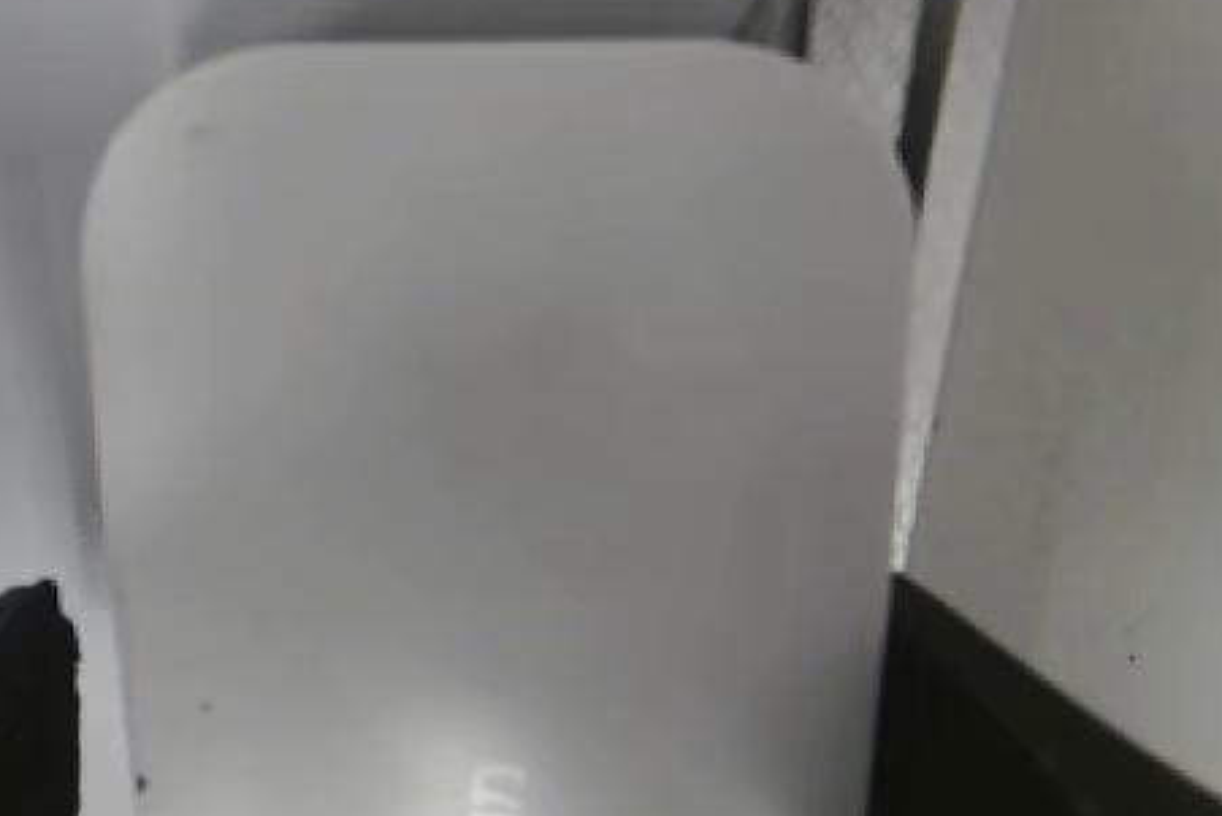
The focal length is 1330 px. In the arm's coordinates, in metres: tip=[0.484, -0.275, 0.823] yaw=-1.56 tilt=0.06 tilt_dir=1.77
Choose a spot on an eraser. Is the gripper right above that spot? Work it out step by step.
Eraser: at (483, 519)
Spot straight below the gripper: (448, 666)
Error right in the image: about 0.003 m
Error up in the image: about 0.022 m
Image right, in the arm's axes = (cos(yaw), sin(yaw)) = (cos(-1.56), sin(-1.56)) = (0.011, -1.000)
Image up, in the arm's axes = (-sin(yaw), cos(yaw)) = (1.000, 0.011)
Move = error right * image right + error up * image up = 0.003 * (0.011, -1.000) + 0.022 * (1.000, 0.011) = (0.022, -0.003) m
Goal = tip + move = (0.484, -0.275) + (0.022, -0.003) = (0.506, -0.278) m
Length of the move = sqrt(0.022^2 + (-0.003)^2) = 0.022 m
Lined up (within 0.02 m)? 0.022 >= 0.02, so no
